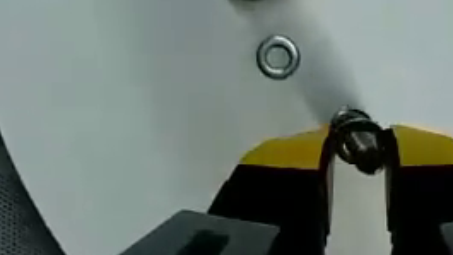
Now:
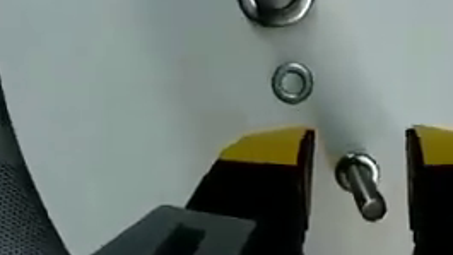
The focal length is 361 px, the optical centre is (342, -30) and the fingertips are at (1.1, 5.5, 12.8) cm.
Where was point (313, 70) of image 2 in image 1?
[298, 42]
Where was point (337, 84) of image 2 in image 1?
[324, 56]
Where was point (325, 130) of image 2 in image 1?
[317, 105]
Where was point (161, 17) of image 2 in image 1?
[139, 2]
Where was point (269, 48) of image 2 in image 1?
[250, 22]
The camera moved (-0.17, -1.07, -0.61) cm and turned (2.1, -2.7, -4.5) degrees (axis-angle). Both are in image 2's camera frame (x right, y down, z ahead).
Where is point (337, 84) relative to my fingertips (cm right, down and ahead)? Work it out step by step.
Match in image 1: (324, 56)
Lens distortion: too large to triangulate
Depth: about 17.5 cm
Right of the camera: about -0.2 cm
Down from the camera: about 5.7 cm
Offset = (right, down, depth) - fingertips = (-0.2, 5.7, 17.5) - (1.1, 5.5, 12.8) = (-1.3, 0.2, 4.7) cm
Between the fingers? no
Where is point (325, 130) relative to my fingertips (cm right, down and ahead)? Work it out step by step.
Match in image 1: (317, 105)
Lens distortion: too large to triangulate
Depth: about 16.8 cm
Right of the camera: about -0.8 cm
Down from the camera: about 8.0 cm
Offset = (right, down, depth) - fingertips = (-0.8, 8.0, 16.8) - (1.1, 5.5, 12.8) = (-1.9, 2.5, 4.0) cm
Between the fingers? no
